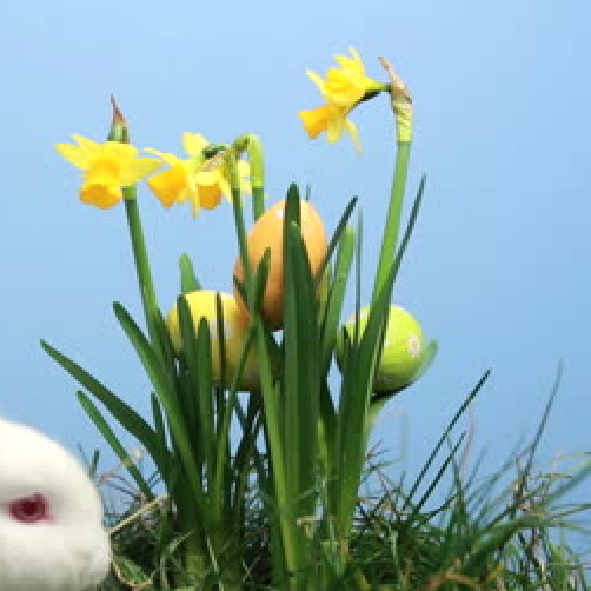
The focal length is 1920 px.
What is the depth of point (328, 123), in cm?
86.2
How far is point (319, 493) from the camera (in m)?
0.832
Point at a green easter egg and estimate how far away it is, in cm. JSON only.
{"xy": [392, 352], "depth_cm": 87.2}
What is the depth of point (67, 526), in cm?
81.2
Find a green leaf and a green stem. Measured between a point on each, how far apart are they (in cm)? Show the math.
Green leaf: at (111, 403), depth ≈ 89.9 cm
Green stem: at (394, 215), depth ≈ 84.3 cm
Gap across the image ≈ 15.2 cm
Depth gap = 89.9 - 84.3 = 5.6 cm
Total distance = √(gap across the image² + depth gap²) = √(15.2² + 5.6²) = 16.2 cm
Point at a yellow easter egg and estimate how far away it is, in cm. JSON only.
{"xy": [276, 255], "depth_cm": 84.4}
